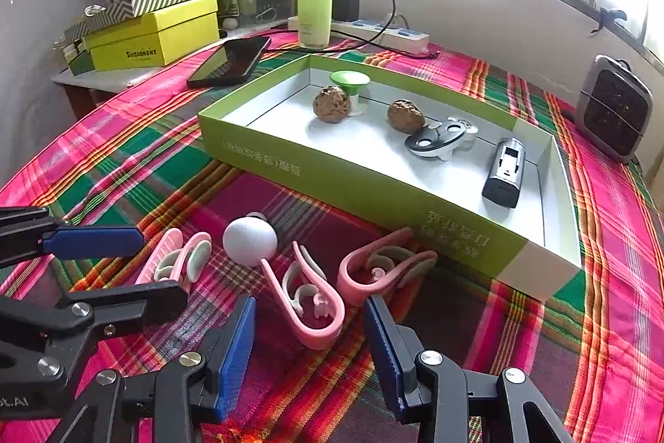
Input: Does the white ball at x=249, y=239 stretch wider than 0.05m?
[1] Yes
[2] No
Output: 2
Input: How far does the white ball at x=249, y=239 lie from the point of view of this shot?
[1] 0.066m
[2] 0.130m
Output: 2
